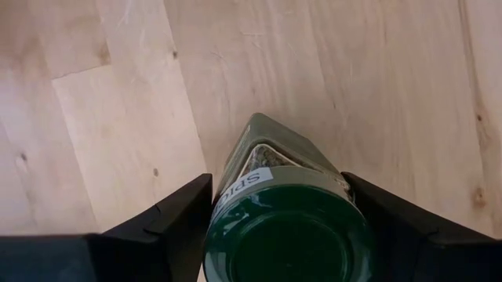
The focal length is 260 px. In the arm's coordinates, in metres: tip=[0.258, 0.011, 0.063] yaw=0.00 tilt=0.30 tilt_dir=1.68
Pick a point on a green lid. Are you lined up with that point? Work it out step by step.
Green lid: pixel (286, 227)
Where the gripper would land: (276, 188)
Gap right in the picture ≈ 0.000 m
Gap up in the picture ≈ 0.001 m
Picture right, in the arm's axes = (cos(yaw), sin(yaw)) = (cos(0.00), sin(0.00)) = (1.000, 0.000)
Picture up, in the arm's axes = (-sin(yaw), cos(yaw)) = (0.000, 1.000)
Move = gap right · picture right + gap up · picture up = 0.000 · (1.000, 0.000) + 0.001 · (0.000, 1.000) = (0.000, 0.001) m
Goal = tip + move = (0.258, 0.011) + (0.000, 0.001) = (0.258, 0.012) m
Length of the move = √(0.000² + 0.001²) = 0.001 m
Lined up (within 0.02 m)? 0.001 < 0.02, so yes
